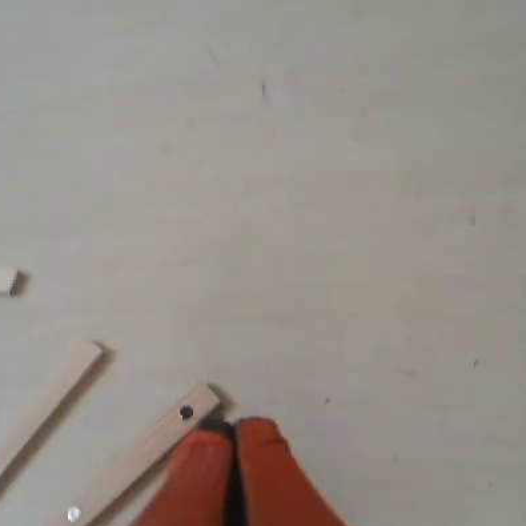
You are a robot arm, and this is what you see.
Which side of the frame, left or right, is free of the plain angled stick located at (35, 428)? Answer: Right
From the camera's viewpoint, would 'go right of the plain angled stick located at (35, 428)' be a good hint for finding the double-holed stick located at (135, 466)? Answer: Yes
